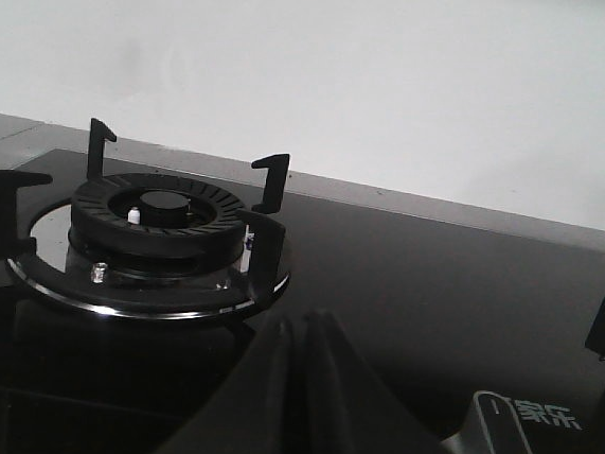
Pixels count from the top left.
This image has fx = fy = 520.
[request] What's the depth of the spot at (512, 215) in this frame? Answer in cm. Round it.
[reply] About 61 centimeters
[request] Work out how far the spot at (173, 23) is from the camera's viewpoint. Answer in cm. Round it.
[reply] About 54 centimeters
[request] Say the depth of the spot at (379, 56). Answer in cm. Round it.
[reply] About 56 centimeters
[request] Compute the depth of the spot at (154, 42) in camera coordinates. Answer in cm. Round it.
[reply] About 55 centimeters
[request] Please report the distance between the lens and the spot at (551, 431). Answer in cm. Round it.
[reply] About 26 centimeters
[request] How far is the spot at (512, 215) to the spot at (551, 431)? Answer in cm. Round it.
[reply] About 39 centimeters
